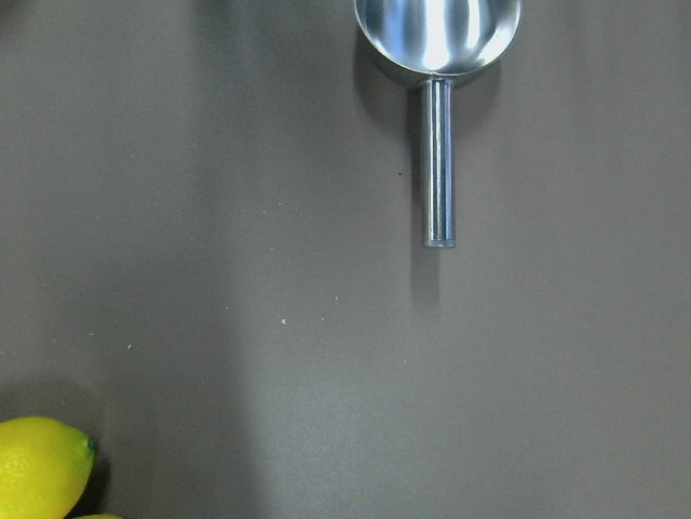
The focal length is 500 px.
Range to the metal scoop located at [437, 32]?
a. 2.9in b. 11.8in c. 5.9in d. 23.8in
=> b. 11.8in
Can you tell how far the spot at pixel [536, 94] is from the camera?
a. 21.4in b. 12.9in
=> b. 12.9in
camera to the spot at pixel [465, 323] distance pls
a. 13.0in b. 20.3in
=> a. 13.0in
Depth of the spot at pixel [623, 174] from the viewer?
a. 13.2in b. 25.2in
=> a. 13.2in
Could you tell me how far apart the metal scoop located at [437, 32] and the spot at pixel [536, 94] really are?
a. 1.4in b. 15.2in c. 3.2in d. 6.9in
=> c. 3.2in
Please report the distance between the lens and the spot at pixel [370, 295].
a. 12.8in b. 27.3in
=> a. 12.8in
